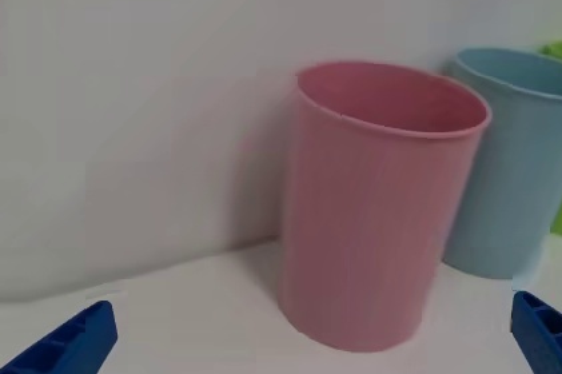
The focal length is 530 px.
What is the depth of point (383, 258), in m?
0.426
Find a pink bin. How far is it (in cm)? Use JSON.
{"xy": [374, 209], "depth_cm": 40.3}
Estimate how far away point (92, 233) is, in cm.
49.0
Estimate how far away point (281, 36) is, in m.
0.490
